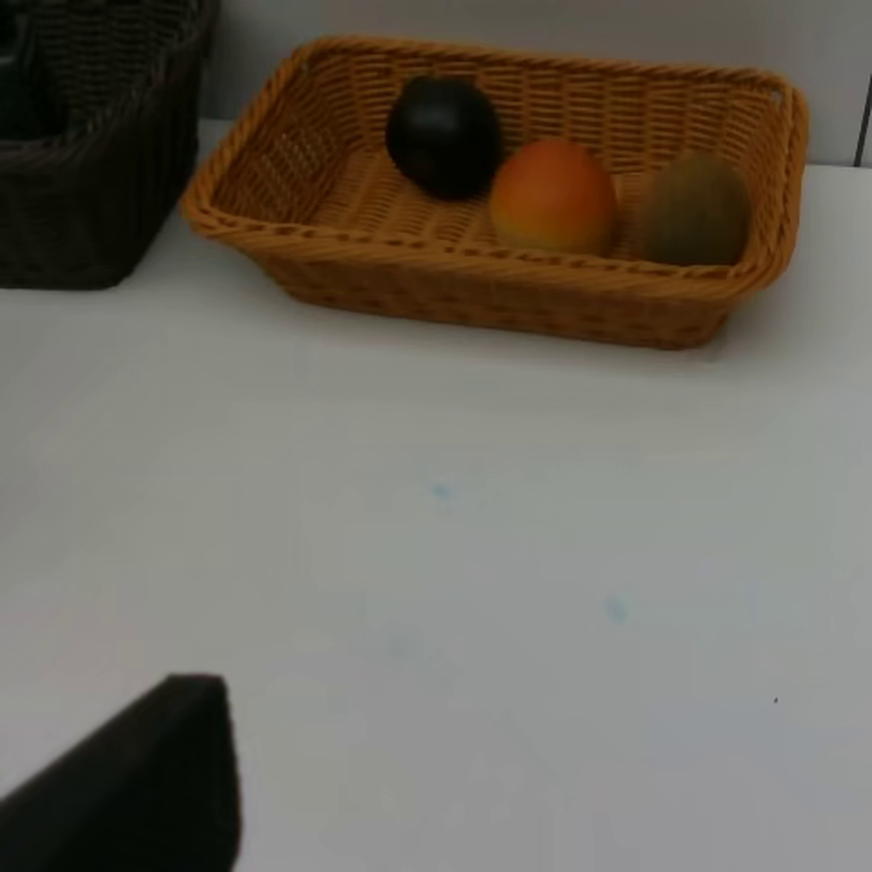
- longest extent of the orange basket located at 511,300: 11.7 in
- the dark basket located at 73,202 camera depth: 21.3 in
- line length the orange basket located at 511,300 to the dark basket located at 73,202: 8.5 in
